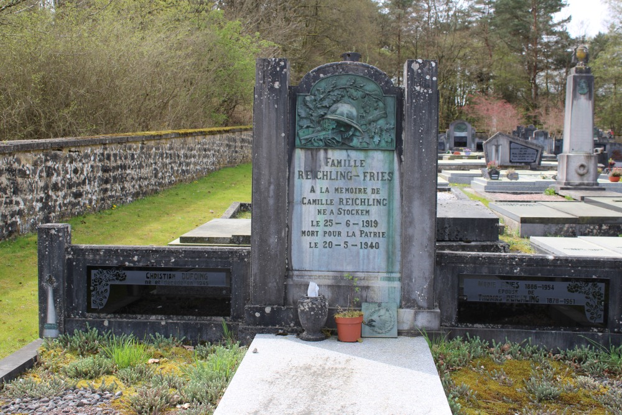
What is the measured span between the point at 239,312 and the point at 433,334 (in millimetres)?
1747

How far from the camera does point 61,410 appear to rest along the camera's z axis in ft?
12.6

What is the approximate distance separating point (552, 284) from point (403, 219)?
57.5 inches

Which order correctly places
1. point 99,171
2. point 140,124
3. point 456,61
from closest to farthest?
point 99,171, point 140,124, point 456,61

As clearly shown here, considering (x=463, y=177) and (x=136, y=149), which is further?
(x=463, y=177)

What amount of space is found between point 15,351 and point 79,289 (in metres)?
0.74

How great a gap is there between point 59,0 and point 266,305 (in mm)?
12705

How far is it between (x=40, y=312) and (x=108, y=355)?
2.76ft

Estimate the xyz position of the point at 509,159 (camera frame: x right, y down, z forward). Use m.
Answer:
(7.31, -1.77, 20.84)

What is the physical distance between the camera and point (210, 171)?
1945 centimetres

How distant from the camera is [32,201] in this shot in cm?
952

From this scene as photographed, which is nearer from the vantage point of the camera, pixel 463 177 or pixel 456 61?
pixel 463 177

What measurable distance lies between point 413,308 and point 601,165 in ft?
69.1

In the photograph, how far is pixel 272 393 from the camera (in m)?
3.74

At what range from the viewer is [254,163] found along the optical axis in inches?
195

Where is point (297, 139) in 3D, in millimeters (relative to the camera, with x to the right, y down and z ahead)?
(-119, -607, 5016)

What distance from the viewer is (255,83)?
4.91m

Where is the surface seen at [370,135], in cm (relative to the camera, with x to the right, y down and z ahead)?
(53, -63, 502)

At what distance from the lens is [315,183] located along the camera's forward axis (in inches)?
199

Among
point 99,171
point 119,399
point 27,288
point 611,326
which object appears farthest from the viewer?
point 99,171

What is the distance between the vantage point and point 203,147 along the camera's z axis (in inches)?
733

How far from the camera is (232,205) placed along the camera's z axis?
38.1 ft

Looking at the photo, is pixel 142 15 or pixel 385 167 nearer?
pixel 385 167
